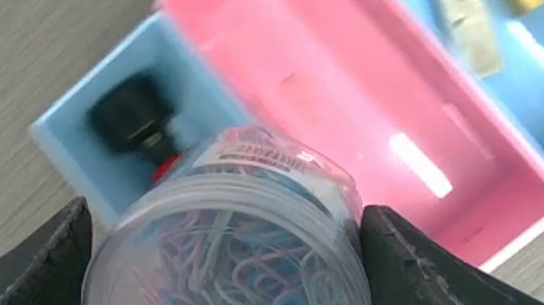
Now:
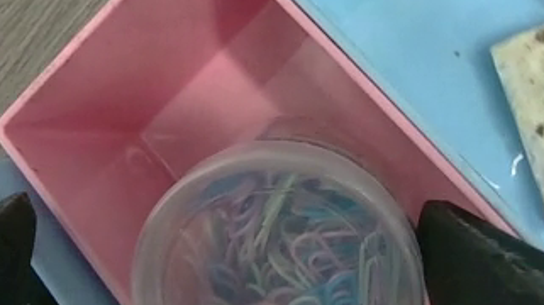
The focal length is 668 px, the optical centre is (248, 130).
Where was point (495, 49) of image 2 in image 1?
out of view
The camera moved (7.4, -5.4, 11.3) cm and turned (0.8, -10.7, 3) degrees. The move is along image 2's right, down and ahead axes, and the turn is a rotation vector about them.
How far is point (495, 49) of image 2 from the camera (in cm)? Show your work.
In image 1: out of view, so can't triangulate
Estimated depth ≈ 18.4 cm
